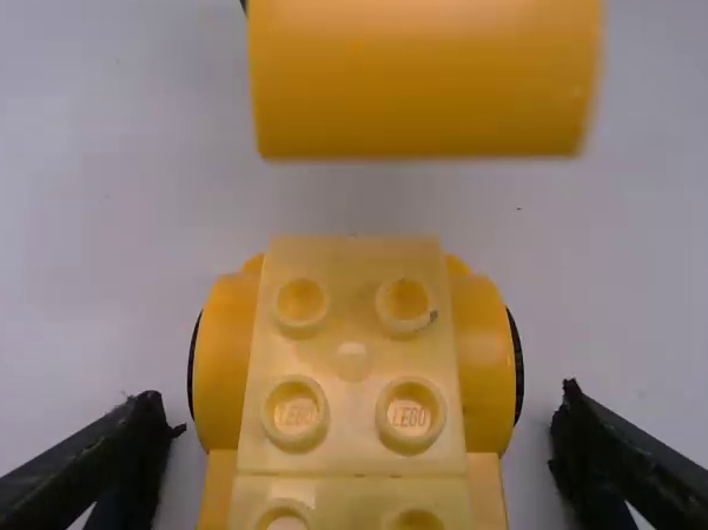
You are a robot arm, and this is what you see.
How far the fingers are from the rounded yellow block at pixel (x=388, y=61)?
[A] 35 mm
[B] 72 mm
B
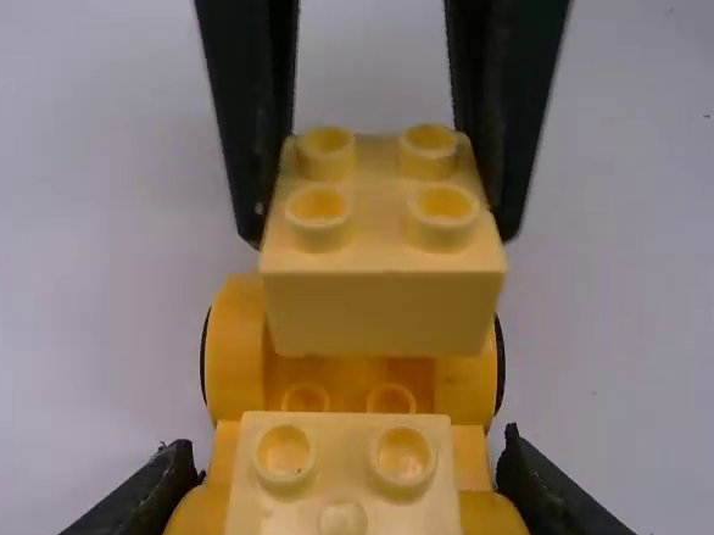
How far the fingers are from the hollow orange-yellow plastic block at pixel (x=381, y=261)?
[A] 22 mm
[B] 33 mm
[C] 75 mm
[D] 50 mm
D
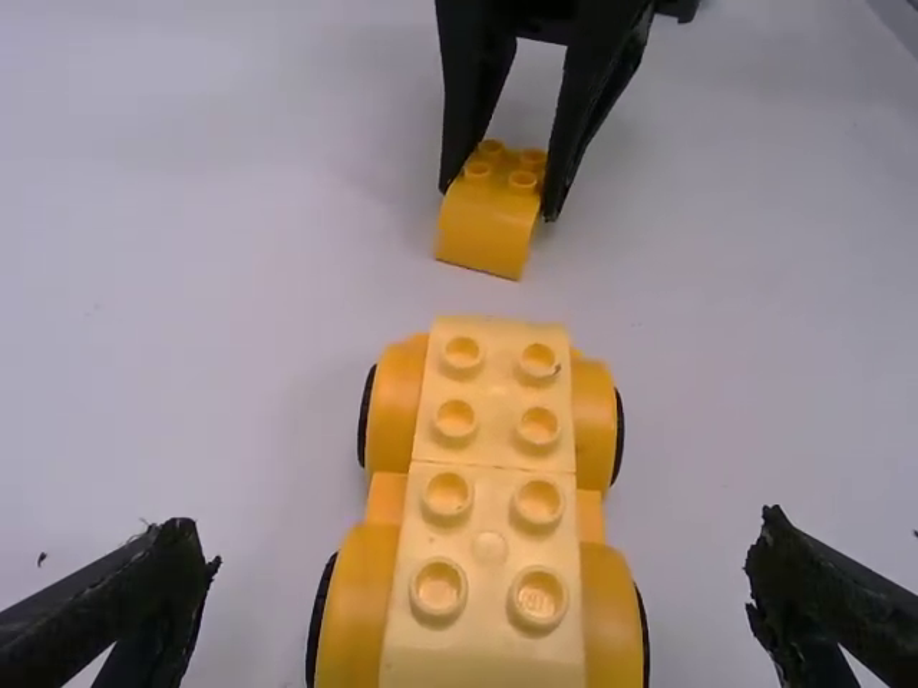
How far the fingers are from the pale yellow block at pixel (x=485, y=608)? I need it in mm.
9 mm
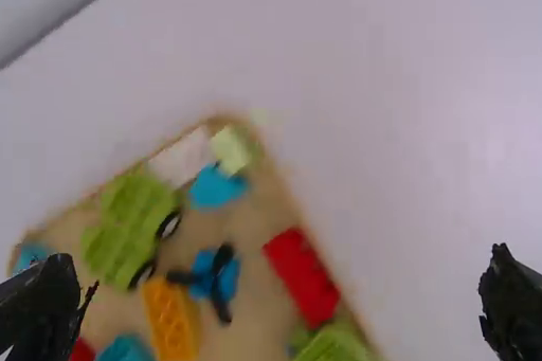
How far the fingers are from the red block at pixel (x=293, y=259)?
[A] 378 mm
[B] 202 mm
B
